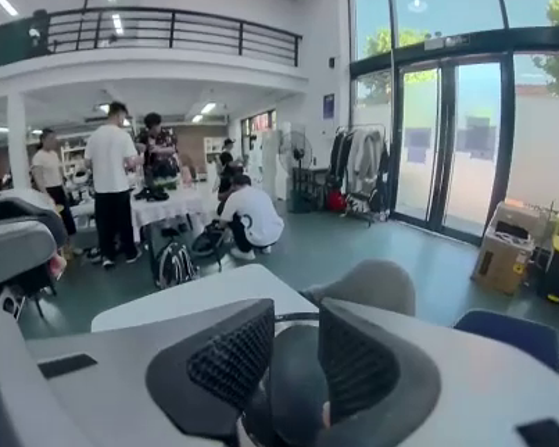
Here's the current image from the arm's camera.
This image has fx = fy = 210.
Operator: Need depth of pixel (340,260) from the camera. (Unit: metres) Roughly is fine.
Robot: 2.69 m.
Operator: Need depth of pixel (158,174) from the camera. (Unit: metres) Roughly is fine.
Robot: 2.73 m.
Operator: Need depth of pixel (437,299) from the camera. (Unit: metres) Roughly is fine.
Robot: 1.81 m.
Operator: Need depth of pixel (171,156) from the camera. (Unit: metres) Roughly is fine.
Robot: 2.81 m.
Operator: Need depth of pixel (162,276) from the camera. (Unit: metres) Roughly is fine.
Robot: 1.90 m.
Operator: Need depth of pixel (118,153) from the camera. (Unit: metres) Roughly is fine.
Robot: 2.11 m.
